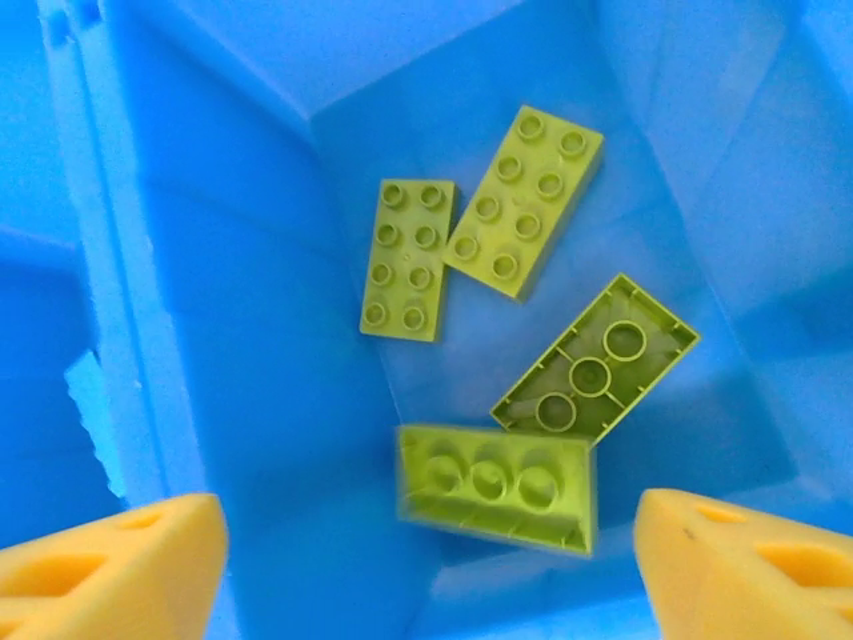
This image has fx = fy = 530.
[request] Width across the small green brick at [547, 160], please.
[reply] Approx. 0.034 meters.
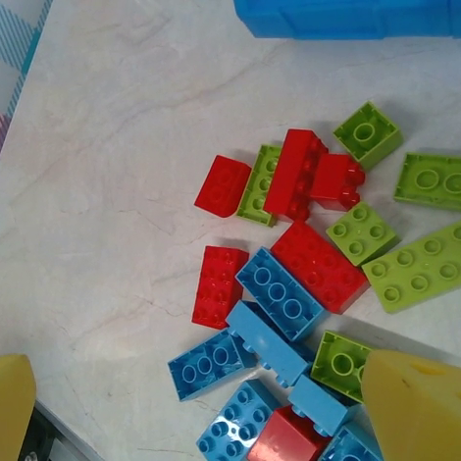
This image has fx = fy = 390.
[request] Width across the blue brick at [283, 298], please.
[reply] Approx. 0.030 meters.
